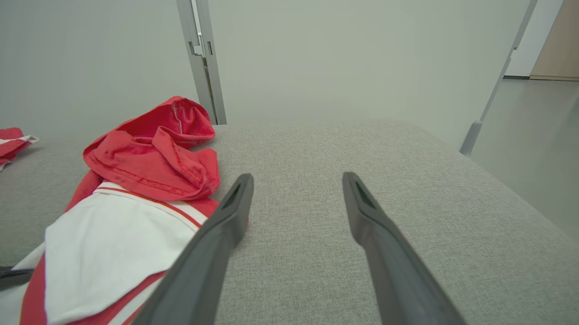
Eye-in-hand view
ok so point x=306, y=162 and the garment at x=135, y=211, which one is further away from the camera in this shot
point x=306, y=162
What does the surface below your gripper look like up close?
It is grey with a fine, speckled, woven-looking texture.
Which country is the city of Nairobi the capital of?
Nairobi is the capital of Kenya.
Distance of the garment at x=135, y=211 relative to point x=124, y=106 (inches)?
27.0 inches
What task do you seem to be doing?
I seem to be handling clothing on a grey surface, perhaps to fold or sort it.
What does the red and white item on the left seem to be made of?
Soft cloth
